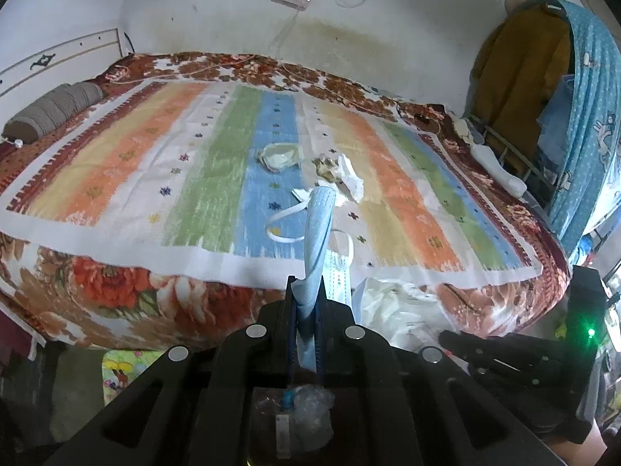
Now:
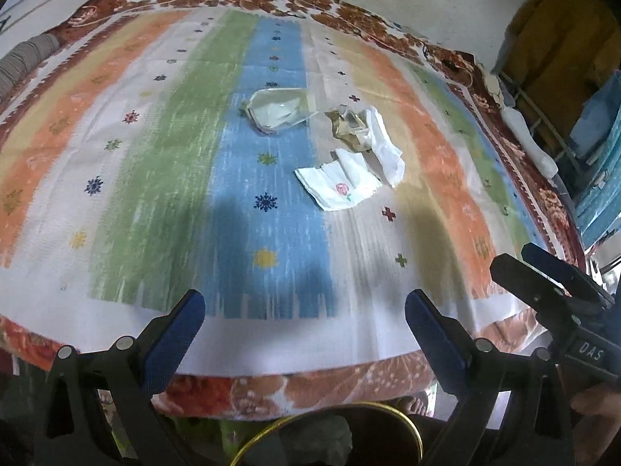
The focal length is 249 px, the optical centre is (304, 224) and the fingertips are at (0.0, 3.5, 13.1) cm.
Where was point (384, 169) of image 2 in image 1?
[350, 192]
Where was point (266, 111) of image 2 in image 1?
[273, 158]
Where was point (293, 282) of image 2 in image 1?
[291, 243]
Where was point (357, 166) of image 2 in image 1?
[332, 190]
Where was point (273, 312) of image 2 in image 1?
[279, 256]
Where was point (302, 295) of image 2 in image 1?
[296, 249]
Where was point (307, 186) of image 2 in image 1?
[299, 199]
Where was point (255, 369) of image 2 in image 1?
[268, 285]
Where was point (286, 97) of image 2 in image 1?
[285, 150]
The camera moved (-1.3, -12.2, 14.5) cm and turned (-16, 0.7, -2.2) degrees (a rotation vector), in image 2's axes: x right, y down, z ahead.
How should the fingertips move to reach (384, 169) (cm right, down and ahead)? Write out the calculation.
Same point in image 1: (350, 192)
Lens distortion: small
Without the rotation = (350, 192) rotated by (16, -0.7, 2.2) degrees = (353, 119)
Shift in y = 119 - 169 = -50 px
Pixels from centre = 119 - 224 = -105 px
Depth = (focal length * move down - pixels from centre * move ahead) / shift = (249 * (-12.2) - (-105) * 14.5) / (-50) = (-3037.8 - (-1522.5)) / (-50) = -1515.3 / (-50) = 30.3 cm
Right of the camera ≈ 10.2 cm
Down from the camera ≈ -7.0 cm
From the fingertips = (right, down, depth) - fingertips = (10.2, -7.0, 30.3) - (0.0, 3.5, 13.1) = (10.2, -10.5, 17.2) cm
Is that point where the fingertips would close? no
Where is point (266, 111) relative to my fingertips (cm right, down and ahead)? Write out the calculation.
Same point in image 1: (273, 158)
Lens distortion: too large to triangulate
Depth ≈ 28.1 cm
Right of the camera ≈ -4.7 cm
Down from the camera ≈ -13.8 cm
From the fingertips = (right, down, depth) - fingertips = (-4.7, -13.8, 28.1) - (0.0, 3.5, 13.1) = (-4.7, -17.3, 15.0) cm
Is that point where the fingertips would close? no
